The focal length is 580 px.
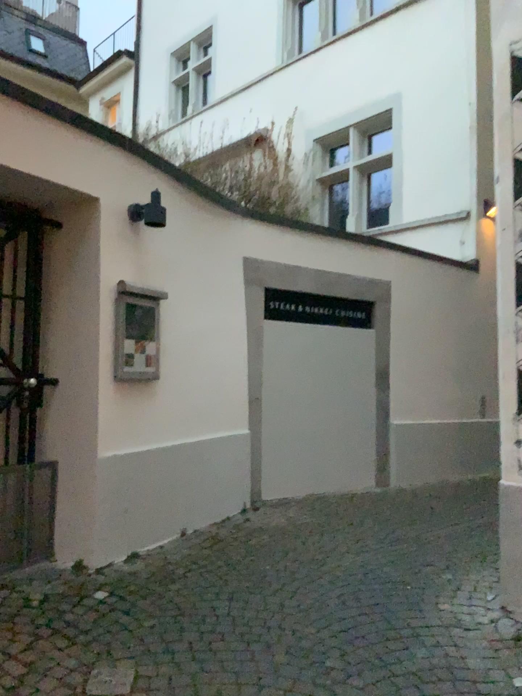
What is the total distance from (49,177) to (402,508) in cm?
375

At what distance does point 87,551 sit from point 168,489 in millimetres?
708

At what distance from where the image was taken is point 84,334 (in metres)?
3.38

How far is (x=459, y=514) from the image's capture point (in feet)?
15.3

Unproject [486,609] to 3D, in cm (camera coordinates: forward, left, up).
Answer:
(288, -112, -133)

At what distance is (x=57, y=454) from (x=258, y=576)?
1.36m

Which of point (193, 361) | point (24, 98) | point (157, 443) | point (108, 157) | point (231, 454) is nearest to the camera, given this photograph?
point (24, 98)

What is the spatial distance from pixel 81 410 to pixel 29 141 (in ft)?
4.88

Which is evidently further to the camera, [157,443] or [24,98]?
[157,443]

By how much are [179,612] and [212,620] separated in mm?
175

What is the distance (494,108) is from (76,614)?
3.24 m

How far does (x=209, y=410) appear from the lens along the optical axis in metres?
4.36

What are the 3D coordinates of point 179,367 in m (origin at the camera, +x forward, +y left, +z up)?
(4.07, 0.56, -0.19)

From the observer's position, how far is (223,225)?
4.68 m

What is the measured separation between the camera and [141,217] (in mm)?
3531

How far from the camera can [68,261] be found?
137 inches

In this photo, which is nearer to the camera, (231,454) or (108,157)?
(108,157)

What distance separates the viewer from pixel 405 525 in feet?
14.3

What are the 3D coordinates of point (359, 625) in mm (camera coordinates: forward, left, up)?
(2713, -461, -1328)

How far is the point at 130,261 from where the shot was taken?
358 centimetres

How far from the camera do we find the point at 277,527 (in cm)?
421

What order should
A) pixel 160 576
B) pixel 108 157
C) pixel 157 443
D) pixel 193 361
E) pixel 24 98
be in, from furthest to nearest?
pixel 193 361, pixel 157 443, pixel 108 157, pixel 160 576, pixel 24 98

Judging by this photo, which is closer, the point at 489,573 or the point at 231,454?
the point at 489,573
